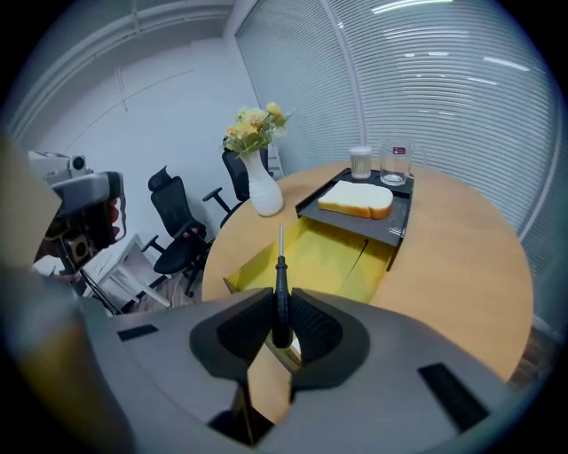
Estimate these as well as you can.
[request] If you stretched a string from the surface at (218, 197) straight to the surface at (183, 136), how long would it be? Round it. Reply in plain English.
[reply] A straight line from the surface at (218, 197) to the surface at (183, 136) would be 85 centimeters long.
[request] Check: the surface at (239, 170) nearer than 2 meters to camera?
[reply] Yep
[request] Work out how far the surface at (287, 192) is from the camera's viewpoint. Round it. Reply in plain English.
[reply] Measured from the camera, the surface at (287, 192) is 56 centimeters away.
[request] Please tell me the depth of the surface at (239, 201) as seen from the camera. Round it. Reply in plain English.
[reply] The estimated depth of the surface at (239, 201) from the camera is 171 centimeters.
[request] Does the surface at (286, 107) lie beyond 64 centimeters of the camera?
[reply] Yep
